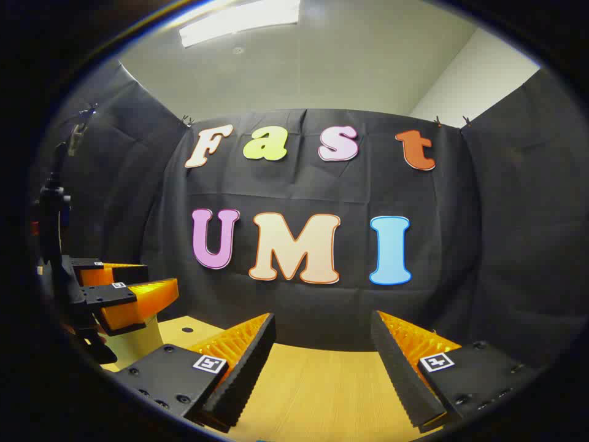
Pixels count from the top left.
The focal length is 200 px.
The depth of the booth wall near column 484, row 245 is 51 centimeters.
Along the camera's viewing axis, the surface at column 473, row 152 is 59 centimeters out.
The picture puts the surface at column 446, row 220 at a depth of 60 centimeters.
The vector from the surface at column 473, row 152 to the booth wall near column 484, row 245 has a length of 48 centimeters.
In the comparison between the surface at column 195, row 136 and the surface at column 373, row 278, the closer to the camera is the surface at column 373, row 278.
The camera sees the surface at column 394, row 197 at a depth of 71 centimeters.
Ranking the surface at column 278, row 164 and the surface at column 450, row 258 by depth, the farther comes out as the surface at column 278, row 164.
